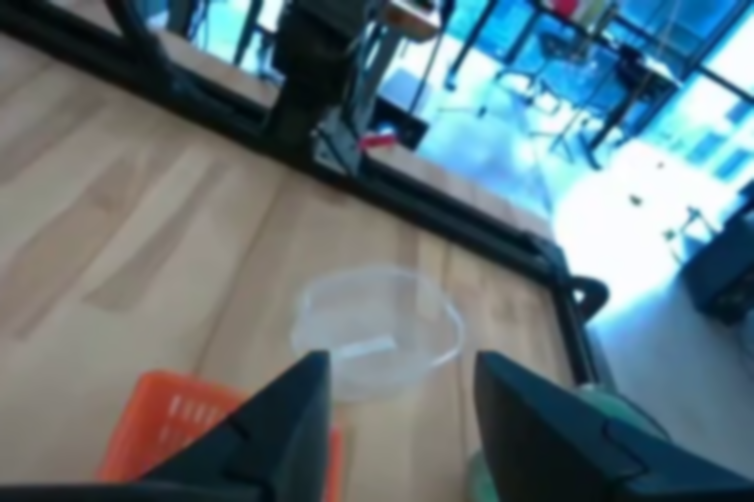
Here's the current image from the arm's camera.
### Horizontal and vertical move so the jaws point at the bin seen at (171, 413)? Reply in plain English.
I'd say 4.5 in to the left and 4.2 in down.

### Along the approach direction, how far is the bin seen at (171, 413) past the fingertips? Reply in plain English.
5.8 in ahead.

